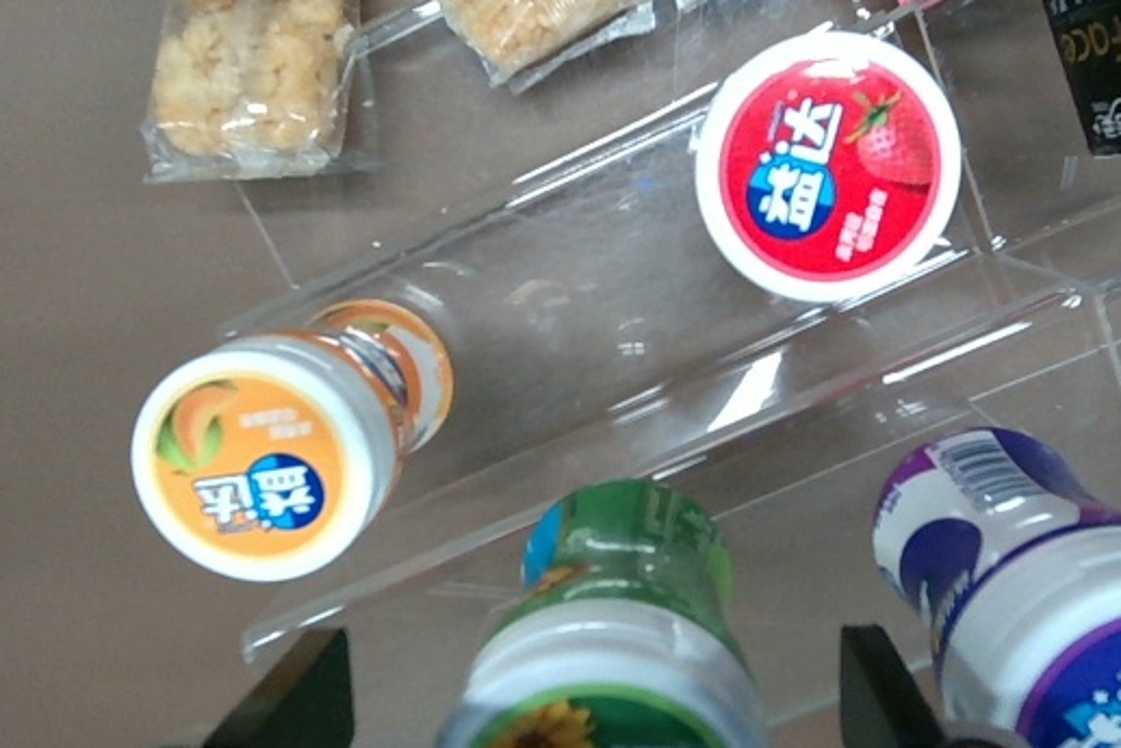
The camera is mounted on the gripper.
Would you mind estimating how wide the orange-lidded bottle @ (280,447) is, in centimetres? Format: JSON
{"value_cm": 5.3}
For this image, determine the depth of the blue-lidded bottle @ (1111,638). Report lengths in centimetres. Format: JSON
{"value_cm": 12.1}
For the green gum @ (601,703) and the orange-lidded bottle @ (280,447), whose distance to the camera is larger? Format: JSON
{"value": "orange-lidded bottle"}
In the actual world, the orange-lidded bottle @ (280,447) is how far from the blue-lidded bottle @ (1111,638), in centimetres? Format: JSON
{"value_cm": 16.3}
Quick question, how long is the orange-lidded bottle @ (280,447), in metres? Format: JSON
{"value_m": 0.091}
